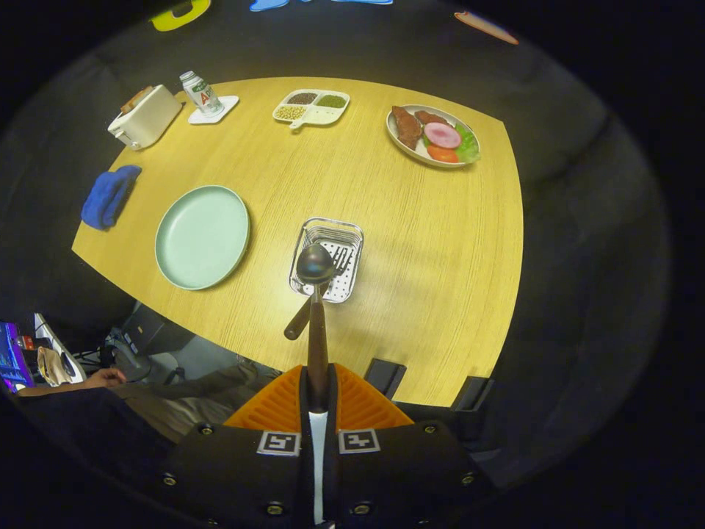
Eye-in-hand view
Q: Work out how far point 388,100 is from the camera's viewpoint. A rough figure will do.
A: ~18 in
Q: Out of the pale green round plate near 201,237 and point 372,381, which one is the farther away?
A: The pale green round plate near 201,237
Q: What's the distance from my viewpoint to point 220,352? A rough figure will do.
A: ~40 in
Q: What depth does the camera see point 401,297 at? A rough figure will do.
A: ~14 in
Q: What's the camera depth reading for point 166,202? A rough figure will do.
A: ~15 in
